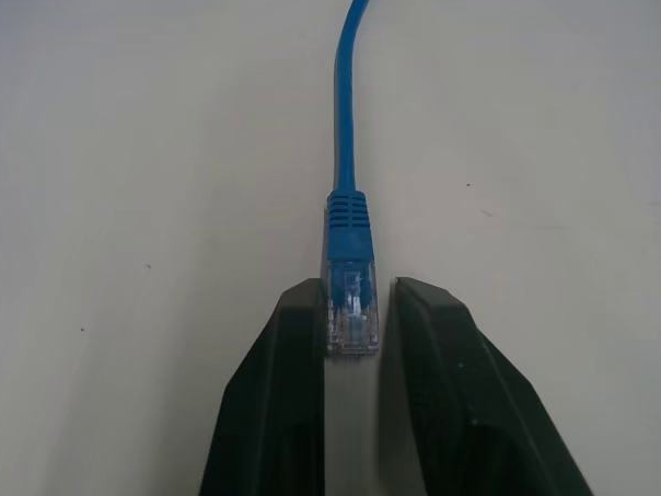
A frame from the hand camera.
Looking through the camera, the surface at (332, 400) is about 0.088 meters away.
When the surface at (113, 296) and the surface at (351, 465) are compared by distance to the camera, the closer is the surface at (351, 465).
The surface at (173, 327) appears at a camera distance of 0.099 meters.
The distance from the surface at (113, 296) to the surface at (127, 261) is 0.009 meters.
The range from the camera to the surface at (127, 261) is 0.107 meters.
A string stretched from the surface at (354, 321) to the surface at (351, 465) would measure 0.028 meters.
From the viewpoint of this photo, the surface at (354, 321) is 0.090 meters away.
